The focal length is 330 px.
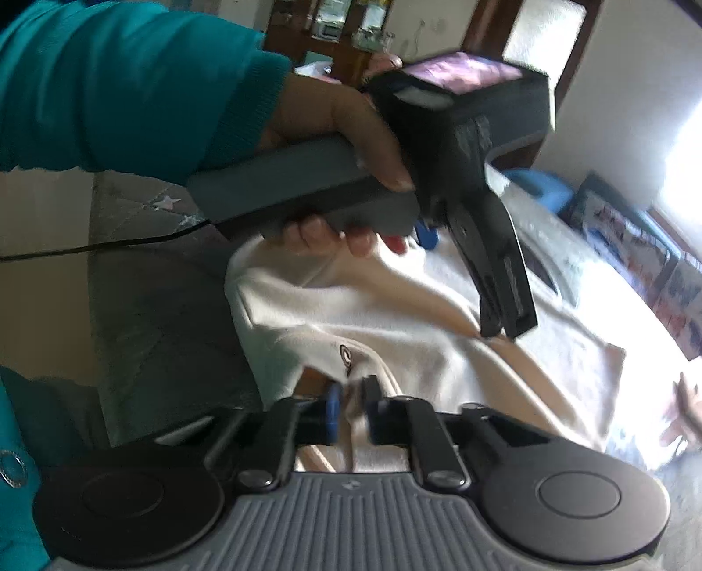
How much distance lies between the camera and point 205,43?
102 millimetres

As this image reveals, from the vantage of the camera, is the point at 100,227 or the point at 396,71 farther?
the point at 100,227

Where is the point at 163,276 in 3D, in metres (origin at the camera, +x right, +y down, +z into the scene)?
(-0.131, -0.019, 0.201)

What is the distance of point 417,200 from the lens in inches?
6.97

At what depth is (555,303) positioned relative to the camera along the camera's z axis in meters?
0.30

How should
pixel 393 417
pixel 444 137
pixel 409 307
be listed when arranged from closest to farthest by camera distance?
pixel 393 417, pixel 444 137, pixel 409 307

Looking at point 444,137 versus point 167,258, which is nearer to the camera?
point 444,137

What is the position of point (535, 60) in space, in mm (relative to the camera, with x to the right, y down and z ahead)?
(1350, -1773, 1599)

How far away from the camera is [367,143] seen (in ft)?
0.45

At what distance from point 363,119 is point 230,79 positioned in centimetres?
6.6

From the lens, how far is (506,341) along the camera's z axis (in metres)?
0.23

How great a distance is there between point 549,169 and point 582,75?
686 millimetres

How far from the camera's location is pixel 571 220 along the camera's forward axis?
136.4 cm

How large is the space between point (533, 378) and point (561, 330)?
9.5 centimetres

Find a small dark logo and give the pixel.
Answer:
(347, 354)

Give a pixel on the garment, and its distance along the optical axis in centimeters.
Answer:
(505, 387), 20.3 centimeters

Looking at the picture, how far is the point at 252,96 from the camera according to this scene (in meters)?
0.13

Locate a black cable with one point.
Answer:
(110, 246)

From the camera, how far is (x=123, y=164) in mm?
128

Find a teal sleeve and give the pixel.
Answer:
(132,88)

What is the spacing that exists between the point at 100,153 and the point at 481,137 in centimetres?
18.6
